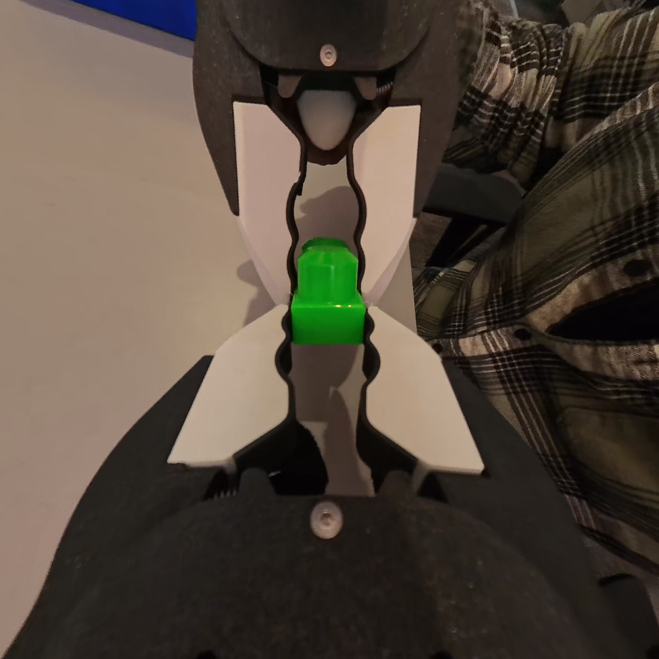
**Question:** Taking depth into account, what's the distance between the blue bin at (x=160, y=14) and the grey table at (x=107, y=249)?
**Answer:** approx. 28.1 centimetres

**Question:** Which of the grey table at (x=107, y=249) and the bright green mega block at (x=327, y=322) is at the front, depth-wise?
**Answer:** the bright green mega block

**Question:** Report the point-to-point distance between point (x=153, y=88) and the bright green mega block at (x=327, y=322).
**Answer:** approx. 35.3 centimetres

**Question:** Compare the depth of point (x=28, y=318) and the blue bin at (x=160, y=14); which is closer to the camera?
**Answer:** point (x=28, y=318)

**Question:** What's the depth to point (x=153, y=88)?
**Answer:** approx. 28.9 centimetres

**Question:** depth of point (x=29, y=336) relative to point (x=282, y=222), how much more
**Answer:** approx. 7.9 centimetres

